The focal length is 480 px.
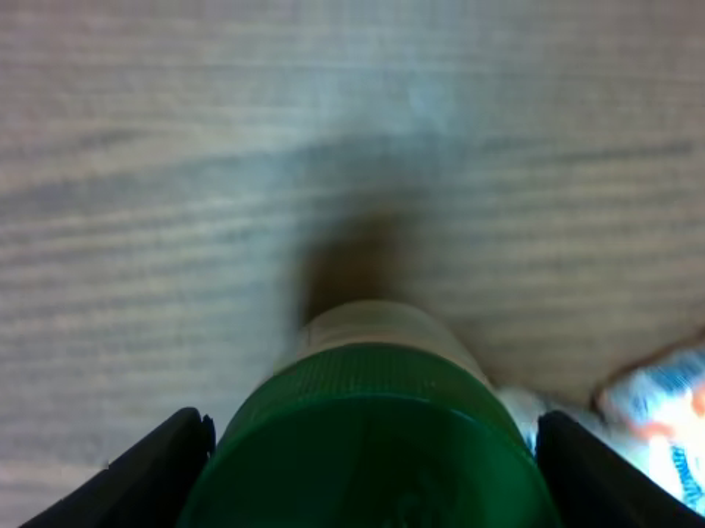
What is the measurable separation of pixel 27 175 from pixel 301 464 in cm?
15.1

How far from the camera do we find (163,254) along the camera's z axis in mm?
169

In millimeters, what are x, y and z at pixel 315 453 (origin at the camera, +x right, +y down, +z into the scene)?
(-5, 28, 69)

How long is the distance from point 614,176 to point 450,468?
13.3 centimetres

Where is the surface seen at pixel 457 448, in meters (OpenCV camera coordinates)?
(0.016, 0.027, 0.069)

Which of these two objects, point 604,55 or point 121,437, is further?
point 121,437

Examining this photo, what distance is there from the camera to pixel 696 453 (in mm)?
148

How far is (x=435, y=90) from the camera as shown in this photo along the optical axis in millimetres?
156

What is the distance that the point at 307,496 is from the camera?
0.229 ft

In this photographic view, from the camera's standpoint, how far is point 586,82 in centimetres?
15.5

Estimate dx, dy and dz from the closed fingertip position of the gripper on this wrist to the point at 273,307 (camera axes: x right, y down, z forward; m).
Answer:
(-0.034, -0.019, 0.076)

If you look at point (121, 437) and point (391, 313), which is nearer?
point (391, 313)

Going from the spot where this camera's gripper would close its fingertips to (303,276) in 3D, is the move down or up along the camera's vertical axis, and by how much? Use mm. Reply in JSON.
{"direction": "up", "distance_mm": 30}

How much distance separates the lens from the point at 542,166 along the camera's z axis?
159mm

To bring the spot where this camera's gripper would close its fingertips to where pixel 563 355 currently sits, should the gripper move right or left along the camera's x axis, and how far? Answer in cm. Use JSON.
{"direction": "right", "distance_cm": 7.1}

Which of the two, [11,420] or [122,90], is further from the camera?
[11,420]

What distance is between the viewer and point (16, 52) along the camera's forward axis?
0.522 feet

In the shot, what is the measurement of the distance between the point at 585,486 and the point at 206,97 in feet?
0.495

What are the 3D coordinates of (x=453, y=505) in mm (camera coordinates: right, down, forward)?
(15, 36, 70)

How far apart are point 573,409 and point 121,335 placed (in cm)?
16.7

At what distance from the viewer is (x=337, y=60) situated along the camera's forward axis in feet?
0.512

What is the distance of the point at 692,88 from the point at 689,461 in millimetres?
126

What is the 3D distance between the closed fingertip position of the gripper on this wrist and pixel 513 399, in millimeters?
84

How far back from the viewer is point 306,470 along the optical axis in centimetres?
7.0

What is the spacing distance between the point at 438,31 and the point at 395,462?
13.6cm
